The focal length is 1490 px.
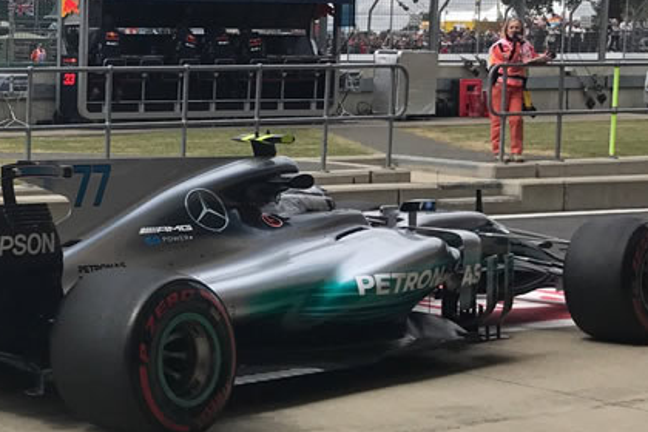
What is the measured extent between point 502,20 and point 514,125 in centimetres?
1658

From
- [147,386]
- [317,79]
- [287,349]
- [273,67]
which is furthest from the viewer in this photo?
[317,79]

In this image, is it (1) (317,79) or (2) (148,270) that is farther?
(1) (317,79)

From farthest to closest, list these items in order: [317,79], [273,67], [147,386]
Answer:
[317,79] > [273,67] > [147,386]

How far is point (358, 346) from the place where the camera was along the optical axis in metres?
7.86

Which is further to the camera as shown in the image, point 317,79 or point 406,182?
point 317,79

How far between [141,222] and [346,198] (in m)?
8.48

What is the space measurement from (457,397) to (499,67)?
995 cm

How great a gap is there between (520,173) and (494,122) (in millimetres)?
927

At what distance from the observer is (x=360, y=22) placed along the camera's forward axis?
3330cm

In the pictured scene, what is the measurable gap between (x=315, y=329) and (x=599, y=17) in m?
29.0

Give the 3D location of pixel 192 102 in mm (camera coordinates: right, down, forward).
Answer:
(-1947, -1674, 21924)

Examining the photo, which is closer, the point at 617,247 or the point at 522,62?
the point at 617,247

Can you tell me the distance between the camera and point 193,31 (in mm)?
31674

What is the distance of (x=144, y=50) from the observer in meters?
30.8

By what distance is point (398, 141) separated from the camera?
21814 millimetres

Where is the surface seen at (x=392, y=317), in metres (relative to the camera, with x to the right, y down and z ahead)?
(0.37, 0.54, 7.98)

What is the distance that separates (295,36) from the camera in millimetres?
32971

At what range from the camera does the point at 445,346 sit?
339 inches

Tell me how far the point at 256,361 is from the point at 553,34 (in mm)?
28637

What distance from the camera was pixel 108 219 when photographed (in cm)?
757

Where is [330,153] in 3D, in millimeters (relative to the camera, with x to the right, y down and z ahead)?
(84, -759, 18111)

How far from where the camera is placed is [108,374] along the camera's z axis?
626cm
